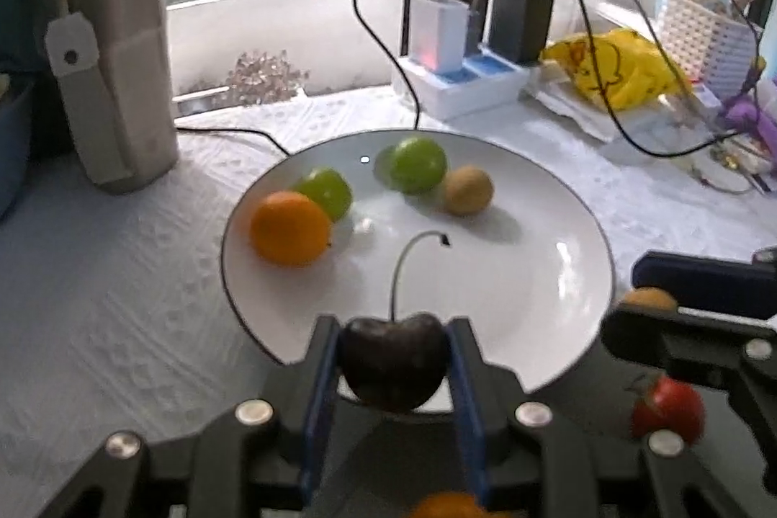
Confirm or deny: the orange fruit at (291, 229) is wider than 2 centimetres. Yes
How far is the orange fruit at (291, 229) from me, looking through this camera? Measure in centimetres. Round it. Around 19 centimetres.
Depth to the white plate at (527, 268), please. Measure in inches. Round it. The camera is 8 inches from the white plate at (527, 268).
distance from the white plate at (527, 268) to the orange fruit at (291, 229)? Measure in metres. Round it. Just about 0.12 metres.
